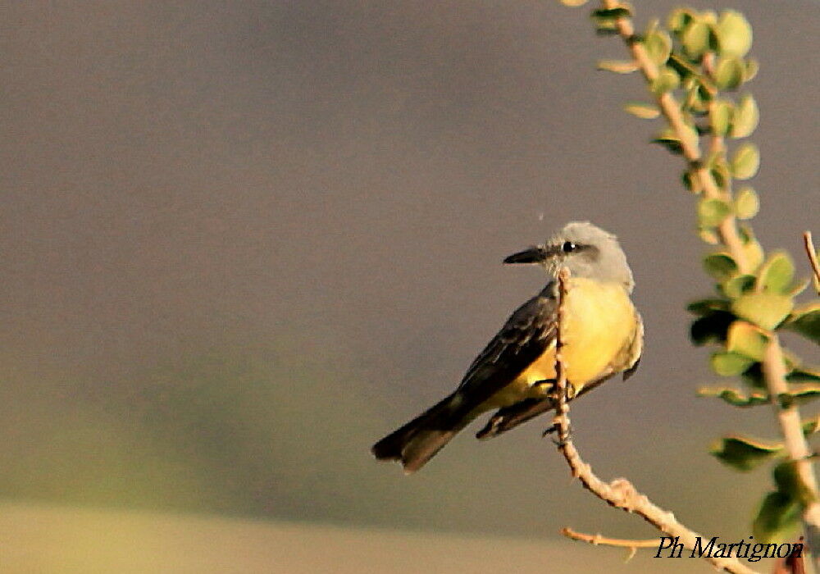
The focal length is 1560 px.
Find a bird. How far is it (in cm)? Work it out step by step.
Location: (534, 347)
Edge pixels: (406, 470), (627, 266)
Span in the image = sqrt((627 - 406)**2 + (470 - 266)**2) = 301 px
True span ~ 16.5 cm
Distance = focal length * true span / span in the image = 1560 * 16.5 / 301 = 85.5 cm
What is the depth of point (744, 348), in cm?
42.5
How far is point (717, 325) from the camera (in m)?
0.434
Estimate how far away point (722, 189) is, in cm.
43.9
